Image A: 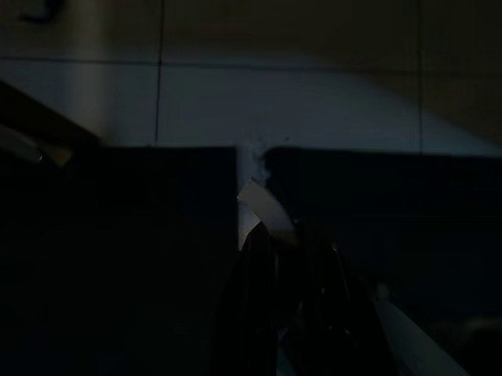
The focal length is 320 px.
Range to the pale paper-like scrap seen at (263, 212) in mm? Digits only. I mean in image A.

96

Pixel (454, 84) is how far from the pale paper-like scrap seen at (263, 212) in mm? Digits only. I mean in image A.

933

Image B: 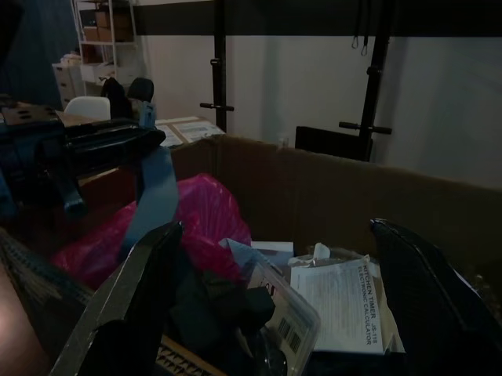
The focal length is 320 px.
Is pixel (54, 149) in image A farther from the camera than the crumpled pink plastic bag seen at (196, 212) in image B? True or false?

true

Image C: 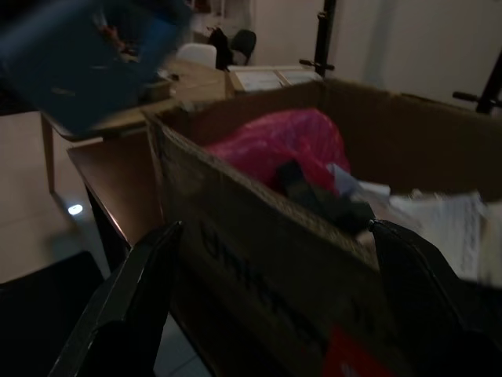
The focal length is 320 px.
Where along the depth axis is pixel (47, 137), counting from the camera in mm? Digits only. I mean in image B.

198

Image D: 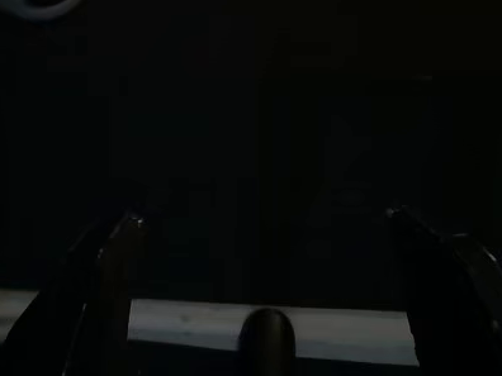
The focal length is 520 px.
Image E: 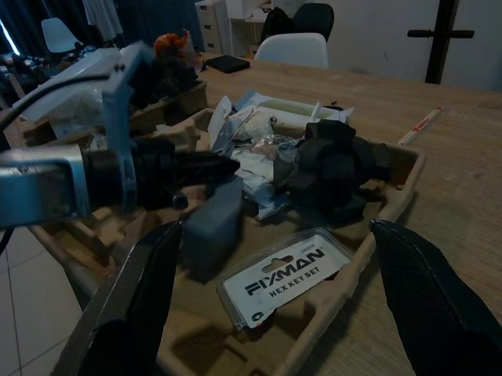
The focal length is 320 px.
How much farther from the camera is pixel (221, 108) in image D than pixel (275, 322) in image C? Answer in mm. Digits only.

500

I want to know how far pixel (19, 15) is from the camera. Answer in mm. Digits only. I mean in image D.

724

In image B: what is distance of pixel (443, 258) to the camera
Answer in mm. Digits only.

83

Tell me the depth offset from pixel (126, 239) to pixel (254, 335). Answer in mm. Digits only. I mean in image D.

546

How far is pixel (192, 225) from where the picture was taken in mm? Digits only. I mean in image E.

295

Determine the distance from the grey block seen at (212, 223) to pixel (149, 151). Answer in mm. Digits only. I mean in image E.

86

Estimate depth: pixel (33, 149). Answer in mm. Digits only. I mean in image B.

193

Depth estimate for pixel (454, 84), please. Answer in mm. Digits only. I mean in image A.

824

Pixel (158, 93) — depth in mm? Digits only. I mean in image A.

700

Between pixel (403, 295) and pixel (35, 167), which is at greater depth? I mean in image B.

pixel (35, 167)

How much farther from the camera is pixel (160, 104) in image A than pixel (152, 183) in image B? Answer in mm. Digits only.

455

